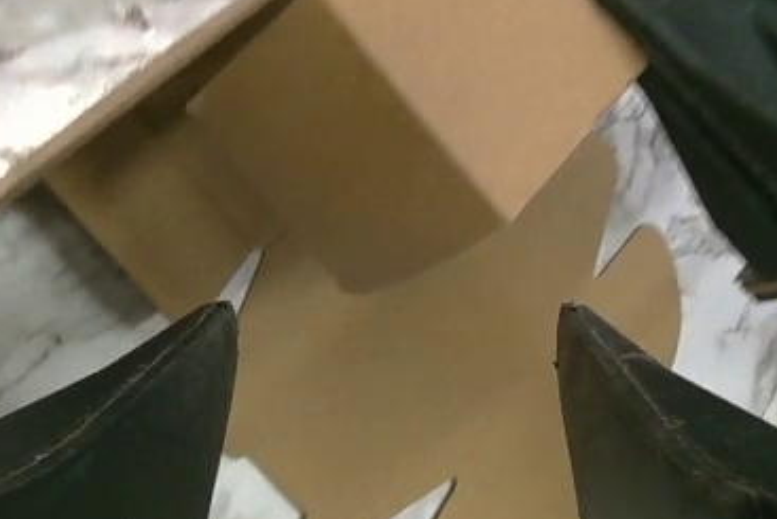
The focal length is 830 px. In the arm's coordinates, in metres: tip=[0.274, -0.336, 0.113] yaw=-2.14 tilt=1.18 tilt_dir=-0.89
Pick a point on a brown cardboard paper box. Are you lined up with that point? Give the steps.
Brown cardboard paper box: pixel (407, 83)
Going straight down, the gripper lands at: (190, 346)
Offset right in the picture ≈ -0.002 m
Offset up in the picture ≈ 0.044 m
Picture right, in the arm's axes = (cos(yaw), sin(yaw)) = (cos(-2.14), sin(-2.14)) = (-0.539, -0.842)
Picture up, in the arm's axes = (-sin(yaw), cos(yaw)) = (0.842, -0.539)
Move = offset right · picture right + offset up · picture up = -0.002 · (-0.539, -0.842) + 0.044 · (0.842, -0.539) = (0.038, -0.022) m
Target = tip + move = (0.274, -0.336) + (0.038, -0.022) = (0.312, -0.358) m
Length of the move = √(0.038² + (-0.022)²) = 0.044 m
Lined up (within 0.02 m)? 0.044 ≥ 0.02, so no
